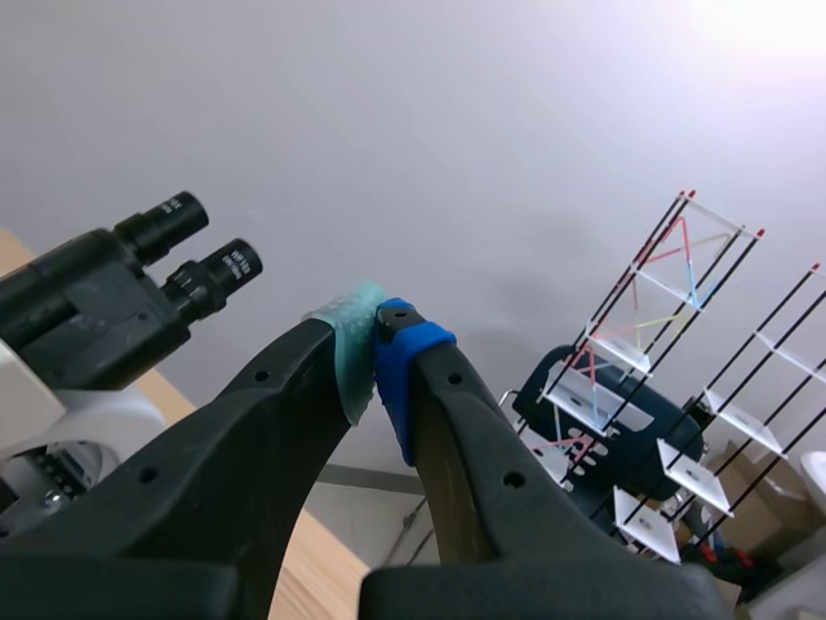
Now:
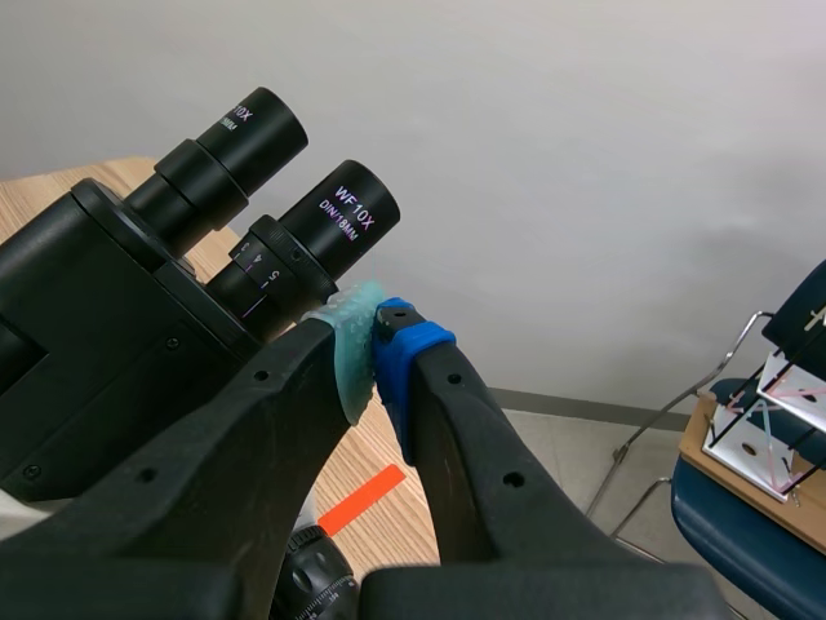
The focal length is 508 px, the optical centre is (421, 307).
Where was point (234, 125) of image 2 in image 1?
[170, 210]
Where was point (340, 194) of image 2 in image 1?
[234, 254]
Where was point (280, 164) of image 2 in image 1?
[190, 234]
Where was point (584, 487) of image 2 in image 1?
[377, 549]
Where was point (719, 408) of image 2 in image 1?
hidden
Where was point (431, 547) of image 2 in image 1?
hidden
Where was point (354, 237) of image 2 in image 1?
[239, 277]
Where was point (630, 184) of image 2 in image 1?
[420, 283]
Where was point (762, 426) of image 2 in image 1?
hidden
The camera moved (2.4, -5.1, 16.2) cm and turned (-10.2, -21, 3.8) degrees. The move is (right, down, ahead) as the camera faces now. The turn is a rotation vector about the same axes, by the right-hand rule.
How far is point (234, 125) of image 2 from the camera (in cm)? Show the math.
Same point in image 1: (170, 210)
Lens distortion: small
With the camera's turn undone = (170, 210) rotated by (10.2, 21, -3.8) degrees = (360, 137)
Parallax in x = 360 − 234 = 126 px
Pixels from centre = 360 − 421 = -61 px
Depth = (focal length × move right − pixels from centre × move ahead) / parallax = (508 × 2.4 − (-61) × 16.2) / 126 = (1219.2 − (-988.2)) / 126 = 2207.4 / 126 = 17.5 cm
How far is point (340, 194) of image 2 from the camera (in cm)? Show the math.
Same point in image 1: (234, 254)
Lens distortion: small
With the camera's turn undone = (234, 254) rotated by (10.2, 21, -3.8) degrees = (420, 172)
Parallax in x = 420 − 340 = 80 px
Pixels from centre = 420 − 421 = -1 px
Depth = (focal length × move right − pixels from centre × move ahead) / parallax = (508 × 2.4 − (-1) × 16.2) / 80 = (1219.2 − (-16.2)) / 80 = 1235.4 / 80 = 15.4 cm
